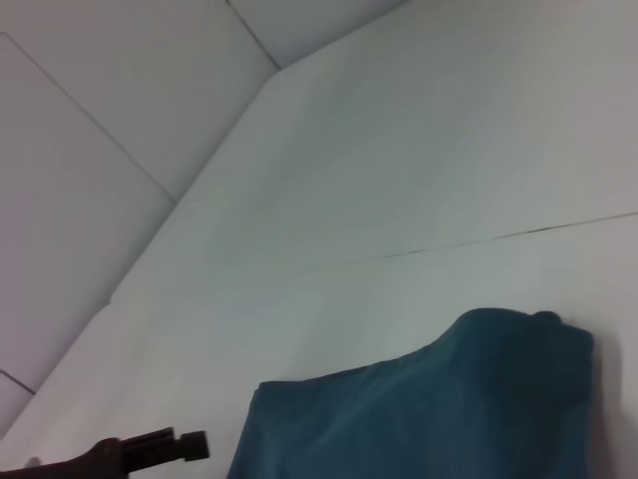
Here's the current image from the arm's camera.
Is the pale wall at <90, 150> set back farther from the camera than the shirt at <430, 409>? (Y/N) Y
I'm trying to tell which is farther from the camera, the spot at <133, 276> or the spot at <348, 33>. The spot at <348, 33>
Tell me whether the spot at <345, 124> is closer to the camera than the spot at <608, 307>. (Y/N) N
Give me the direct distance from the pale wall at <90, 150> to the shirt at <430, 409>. 30.6 in
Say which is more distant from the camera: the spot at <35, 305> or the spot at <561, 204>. The spot at <35, 305>
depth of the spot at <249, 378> 21.0 in
